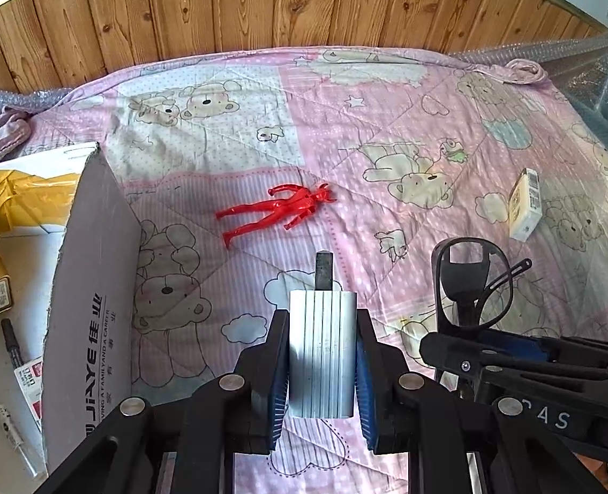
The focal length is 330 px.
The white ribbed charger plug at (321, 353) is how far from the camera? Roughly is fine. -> approximately 0.10m
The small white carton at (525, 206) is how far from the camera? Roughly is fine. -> approximately 0.31m
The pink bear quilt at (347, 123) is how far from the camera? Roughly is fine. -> approximately 0.41m
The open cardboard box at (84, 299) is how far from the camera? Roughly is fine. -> approximately 0.18m
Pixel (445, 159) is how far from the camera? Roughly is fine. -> approximately 0.39m
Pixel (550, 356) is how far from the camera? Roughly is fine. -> approximately 0.14m
